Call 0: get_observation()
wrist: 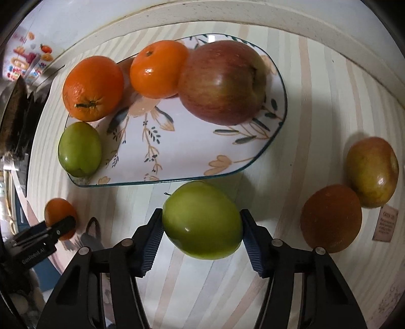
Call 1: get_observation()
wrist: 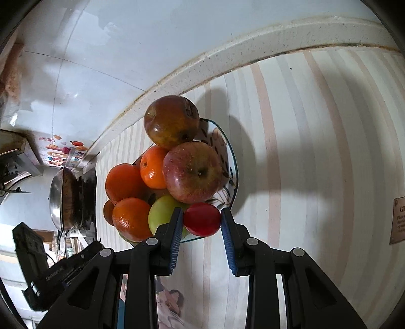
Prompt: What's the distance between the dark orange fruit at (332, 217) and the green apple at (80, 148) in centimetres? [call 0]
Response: 21.1

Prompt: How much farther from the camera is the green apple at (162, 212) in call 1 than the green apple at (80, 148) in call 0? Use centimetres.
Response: 3.9

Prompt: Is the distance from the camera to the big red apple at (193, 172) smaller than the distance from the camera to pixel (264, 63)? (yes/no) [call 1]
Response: Yes.

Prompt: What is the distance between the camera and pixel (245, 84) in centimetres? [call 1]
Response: 18.3

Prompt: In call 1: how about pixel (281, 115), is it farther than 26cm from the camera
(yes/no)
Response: No.

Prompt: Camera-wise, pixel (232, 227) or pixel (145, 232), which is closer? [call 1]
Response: pixel (232, 227)

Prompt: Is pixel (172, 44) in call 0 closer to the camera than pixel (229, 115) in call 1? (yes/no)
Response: Yes.

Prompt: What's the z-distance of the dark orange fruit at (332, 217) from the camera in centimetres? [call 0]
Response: 7.0

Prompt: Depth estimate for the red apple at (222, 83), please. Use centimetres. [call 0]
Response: 7.7

